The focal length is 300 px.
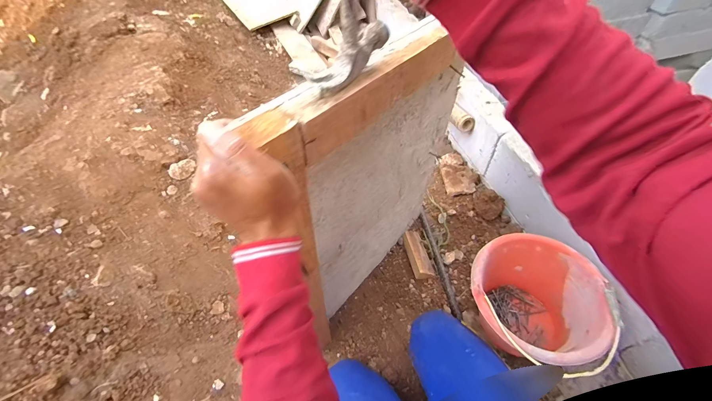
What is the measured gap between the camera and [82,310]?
666 millimetres

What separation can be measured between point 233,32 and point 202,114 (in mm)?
946

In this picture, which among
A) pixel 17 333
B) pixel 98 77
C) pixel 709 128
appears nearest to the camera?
pixel 709 128

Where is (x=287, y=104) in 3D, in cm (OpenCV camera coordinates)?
(-6.8, -9.5, 30.0)

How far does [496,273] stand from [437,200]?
1.174 ft

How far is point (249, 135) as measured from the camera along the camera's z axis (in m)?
0.266

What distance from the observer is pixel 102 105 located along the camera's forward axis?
105.4 cm

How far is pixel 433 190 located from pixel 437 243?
0.782 feet

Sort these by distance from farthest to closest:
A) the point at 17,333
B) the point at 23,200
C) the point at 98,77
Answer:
the point at 98,77 → the point at 23,200 → the point at 17,333

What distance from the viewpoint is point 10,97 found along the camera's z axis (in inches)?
60.92

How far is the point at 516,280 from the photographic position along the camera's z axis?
854 mm

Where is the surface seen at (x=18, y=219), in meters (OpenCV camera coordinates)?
(-0.839, 0.047, 0.756)

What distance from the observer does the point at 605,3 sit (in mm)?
1366

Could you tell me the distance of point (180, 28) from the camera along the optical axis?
1467 mm

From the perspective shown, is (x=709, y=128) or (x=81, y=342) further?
(x=81, y=342)

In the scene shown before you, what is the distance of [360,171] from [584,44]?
1.175 ft

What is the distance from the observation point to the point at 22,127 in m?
1.371

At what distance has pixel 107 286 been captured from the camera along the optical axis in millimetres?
708

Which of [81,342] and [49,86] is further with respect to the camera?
[49,86]

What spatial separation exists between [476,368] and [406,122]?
0.498 m

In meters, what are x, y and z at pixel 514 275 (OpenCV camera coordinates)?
(0.442, 0.208, 0.847)

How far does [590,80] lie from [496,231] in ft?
2.915

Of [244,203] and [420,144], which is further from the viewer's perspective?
[420,144]
